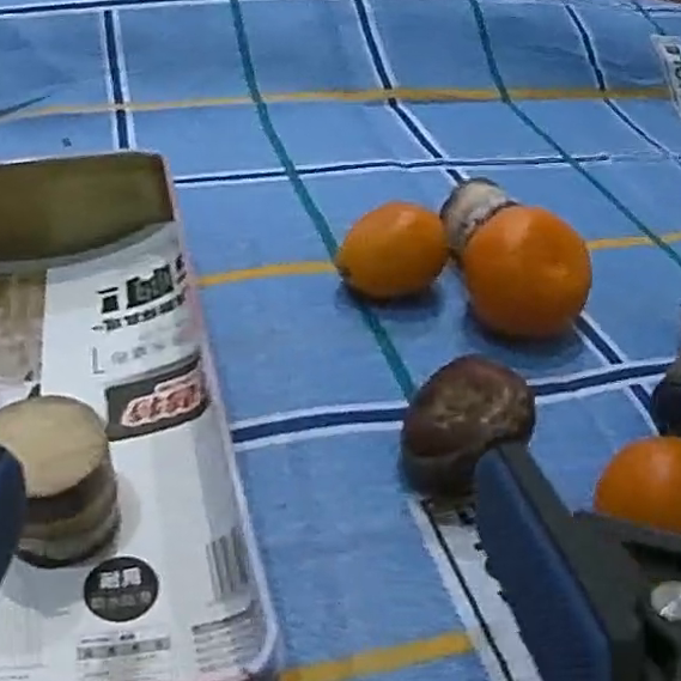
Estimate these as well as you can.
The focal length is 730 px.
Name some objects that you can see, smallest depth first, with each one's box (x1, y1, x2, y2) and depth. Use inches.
- brown mushroom: [401, 355, 535, 500]; 7.4 in
- orange fruit: [461, 205, 592, 339]; 9.1 in
- orange fruit: [335, 201, 448, 300]; 10.0 in
- beige cylindrical object: [440, 177, 513, 261]; 10.7 in

